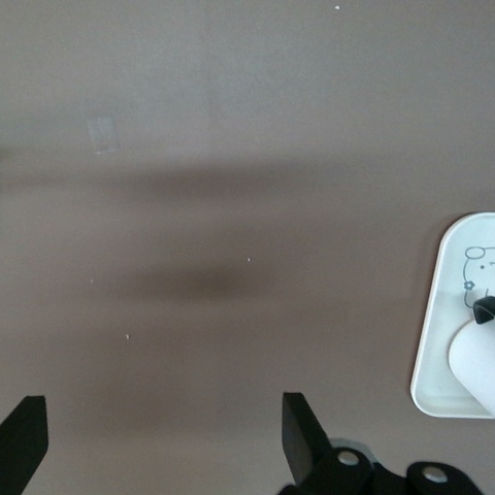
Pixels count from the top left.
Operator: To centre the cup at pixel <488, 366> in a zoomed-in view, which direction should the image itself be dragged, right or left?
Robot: left
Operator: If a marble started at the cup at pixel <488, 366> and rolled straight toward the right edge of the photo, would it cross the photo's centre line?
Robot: no
